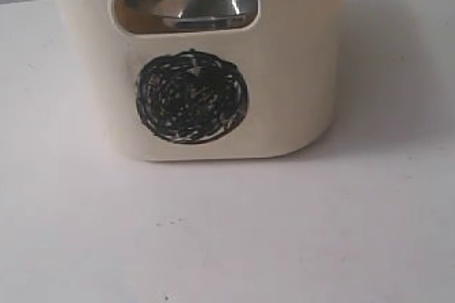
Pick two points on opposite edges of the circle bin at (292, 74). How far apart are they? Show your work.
True span ≈ 15.1 cm
Edge pixels: (78, 42), (337, 42)
Span in the image = 337 - 78 = 259 px
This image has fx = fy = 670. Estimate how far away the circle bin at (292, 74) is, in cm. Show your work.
Distance from the camera = focal length × true span / span in the image = 670 × 15.1 / 259 = 39.1 cm
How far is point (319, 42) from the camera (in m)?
0.381
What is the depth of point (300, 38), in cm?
36.8
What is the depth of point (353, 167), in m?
0.411
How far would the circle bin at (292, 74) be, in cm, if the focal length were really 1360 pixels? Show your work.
Distance from the camera = focal length × true span / span in the image = 1360 × 15.1 / 259 = 79.3 cm
